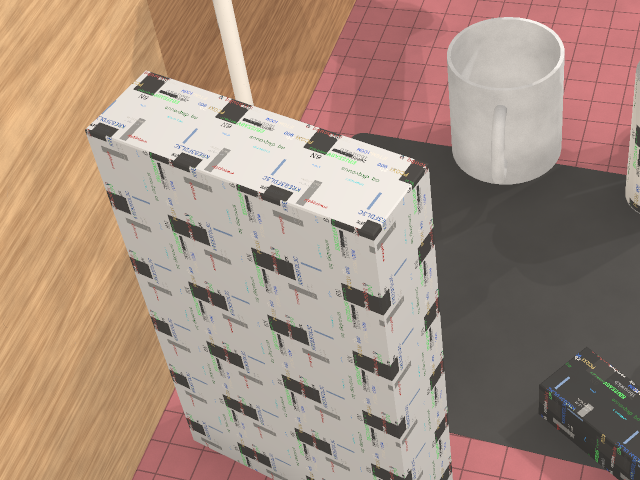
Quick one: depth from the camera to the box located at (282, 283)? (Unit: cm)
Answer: About 64.0 centimeters
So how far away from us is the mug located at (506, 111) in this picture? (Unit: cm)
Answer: About 93.0 centimeters
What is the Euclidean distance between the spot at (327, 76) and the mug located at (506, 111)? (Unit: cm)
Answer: About 23.7 centimeters
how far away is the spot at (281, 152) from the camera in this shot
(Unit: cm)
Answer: About 61.1 centimeters
